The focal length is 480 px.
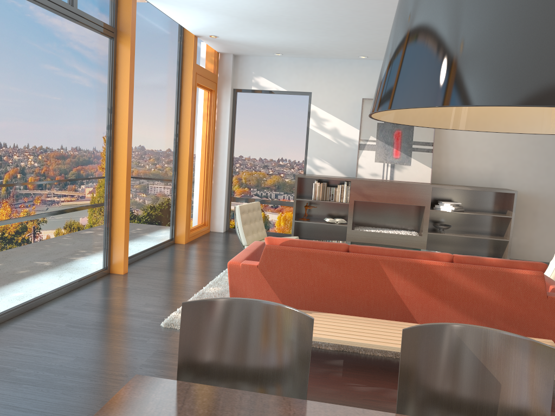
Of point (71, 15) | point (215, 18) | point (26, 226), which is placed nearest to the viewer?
point (26, 226)

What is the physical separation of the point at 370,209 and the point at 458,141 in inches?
75.2

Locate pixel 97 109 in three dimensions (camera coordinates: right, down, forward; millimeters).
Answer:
(-1894, -998, 5066)

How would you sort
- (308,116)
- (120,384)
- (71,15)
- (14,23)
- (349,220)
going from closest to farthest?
(120,384) < (14,23) < (71,15) < (349,220) < (308,116)

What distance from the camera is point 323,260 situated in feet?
11.9

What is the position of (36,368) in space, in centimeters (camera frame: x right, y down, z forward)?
(-159, 108, 316)

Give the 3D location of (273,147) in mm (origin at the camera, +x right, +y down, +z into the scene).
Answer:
(-63, -1004, 8582)

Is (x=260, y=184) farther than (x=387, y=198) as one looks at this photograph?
Yes

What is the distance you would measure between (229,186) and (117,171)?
3.48m

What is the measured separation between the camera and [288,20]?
19.7 ft

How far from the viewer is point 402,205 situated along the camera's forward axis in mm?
7568

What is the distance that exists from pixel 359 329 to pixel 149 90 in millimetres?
4374

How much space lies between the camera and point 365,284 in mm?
3619

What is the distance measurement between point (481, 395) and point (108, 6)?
5077 millimetres

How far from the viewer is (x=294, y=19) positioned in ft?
19.5

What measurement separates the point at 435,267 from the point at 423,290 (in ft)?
0.64

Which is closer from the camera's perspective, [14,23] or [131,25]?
[14,23]

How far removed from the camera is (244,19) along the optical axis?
6079 millimetres

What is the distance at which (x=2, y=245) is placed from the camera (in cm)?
387

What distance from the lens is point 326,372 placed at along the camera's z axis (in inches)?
133

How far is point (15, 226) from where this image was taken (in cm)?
399

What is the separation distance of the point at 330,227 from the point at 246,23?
12.1ft

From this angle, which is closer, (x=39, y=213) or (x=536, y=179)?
(x=39, y=213)
